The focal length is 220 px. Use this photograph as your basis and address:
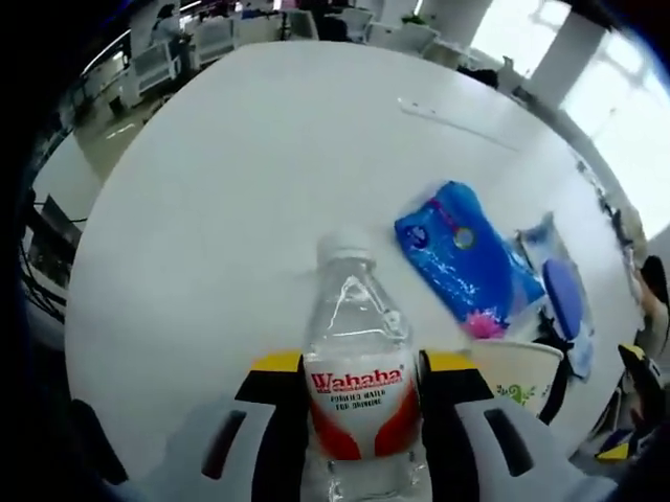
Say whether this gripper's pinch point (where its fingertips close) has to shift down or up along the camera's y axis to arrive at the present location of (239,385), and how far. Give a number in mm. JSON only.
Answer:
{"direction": "down", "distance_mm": 31}

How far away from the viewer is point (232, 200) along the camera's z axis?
16.4 centimetres

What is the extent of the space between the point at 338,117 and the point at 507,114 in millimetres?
592

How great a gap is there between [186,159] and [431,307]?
286mm

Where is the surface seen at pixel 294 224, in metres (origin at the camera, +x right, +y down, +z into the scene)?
(-0.048, -0.025, 0.165)

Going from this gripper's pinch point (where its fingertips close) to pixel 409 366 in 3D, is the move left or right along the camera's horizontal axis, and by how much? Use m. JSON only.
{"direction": "right", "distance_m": 0.024}

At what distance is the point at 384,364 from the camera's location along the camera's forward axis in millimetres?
78

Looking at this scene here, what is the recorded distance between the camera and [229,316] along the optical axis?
127 mm

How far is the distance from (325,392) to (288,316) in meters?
0.068

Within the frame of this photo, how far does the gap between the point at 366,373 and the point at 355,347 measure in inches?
0.45

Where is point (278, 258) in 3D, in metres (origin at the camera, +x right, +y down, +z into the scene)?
(-0.055, 0.001, 0.151)

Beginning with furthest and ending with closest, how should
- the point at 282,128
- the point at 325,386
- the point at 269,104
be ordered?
the point at 269,104 > the point at 282,128 > the point at 325,386

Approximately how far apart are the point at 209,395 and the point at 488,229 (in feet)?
0.793

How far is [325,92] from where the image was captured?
269 mm

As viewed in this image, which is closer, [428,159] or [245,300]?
[245,300]

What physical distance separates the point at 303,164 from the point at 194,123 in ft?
0.655

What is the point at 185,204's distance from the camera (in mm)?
153

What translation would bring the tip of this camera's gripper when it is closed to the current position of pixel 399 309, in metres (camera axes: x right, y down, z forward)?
(0.032, -0.014, 0.028)

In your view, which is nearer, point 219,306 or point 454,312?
point 219,306

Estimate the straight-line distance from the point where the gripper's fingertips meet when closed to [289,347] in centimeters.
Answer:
4.1

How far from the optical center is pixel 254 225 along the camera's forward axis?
0.519ft

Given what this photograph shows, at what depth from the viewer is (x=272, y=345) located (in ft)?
0.414

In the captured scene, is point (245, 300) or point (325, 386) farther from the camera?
point (245, 300)

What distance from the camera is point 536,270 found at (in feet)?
0.608

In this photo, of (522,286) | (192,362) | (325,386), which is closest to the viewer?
(325,386)

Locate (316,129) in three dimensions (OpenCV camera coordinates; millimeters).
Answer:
(-46, -147, 221)

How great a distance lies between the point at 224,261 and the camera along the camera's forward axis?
14.2cm
